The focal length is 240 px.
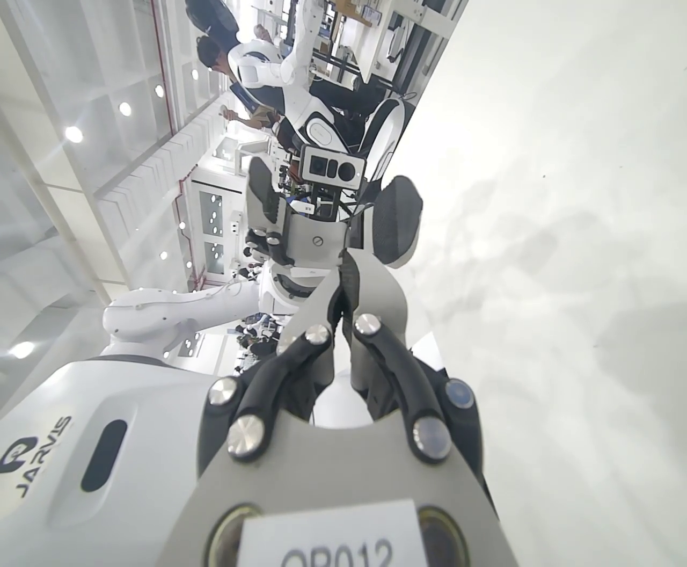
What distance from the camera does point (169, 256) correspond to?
5.066 meters

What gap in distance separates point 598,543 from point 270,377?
0.739 ft

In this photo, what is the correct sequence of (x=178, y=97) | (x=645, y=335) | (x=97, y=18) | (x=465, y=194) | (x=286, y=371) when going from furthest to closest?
(x=178, y=97), (x=97, y=18), (x=465, y=194), (x=645, y=335), (x=286, y=371)

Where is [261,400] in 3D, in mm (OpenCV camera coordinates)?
(-27, 36, 64)

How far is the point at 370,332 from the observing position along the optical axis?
0.276 ft

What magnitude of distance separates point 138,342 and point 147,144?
551.8cm

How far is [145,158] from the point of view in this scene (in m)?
4.119

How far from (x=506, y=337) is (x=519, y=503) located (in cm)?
12.3

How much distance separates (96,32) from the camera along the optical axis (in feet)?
9.366

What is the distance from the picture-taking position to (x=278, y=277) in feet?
0.830

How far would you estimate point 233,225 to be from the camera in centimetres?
537.4

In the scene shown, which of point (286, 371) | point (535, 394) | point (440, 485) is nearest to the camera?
point (440, 485)

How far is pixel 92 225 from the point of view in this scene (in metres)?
3.302

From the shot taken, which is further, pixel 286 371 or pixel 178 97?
pixel 178 97

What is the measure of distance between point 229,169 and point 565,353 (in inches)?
249.46

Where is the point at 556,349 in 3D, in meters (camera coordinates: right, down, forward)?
(0.147, 0.064, 0.181)

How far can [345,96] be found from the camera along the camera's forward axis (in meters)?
1.610

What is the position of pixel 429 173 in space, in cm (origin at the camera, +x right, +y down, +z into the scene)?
(10.6, -14.6, 37.6)

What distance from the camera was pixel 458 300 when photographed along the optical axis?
0.285m

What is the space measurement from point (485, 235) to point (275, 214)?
214mm

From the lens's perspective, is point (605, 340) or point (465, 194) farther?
point (465, 194)

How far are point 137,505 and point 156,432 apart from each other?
0.232 feet

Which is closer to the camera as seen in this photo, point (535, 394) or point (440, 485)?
point (440, 485)
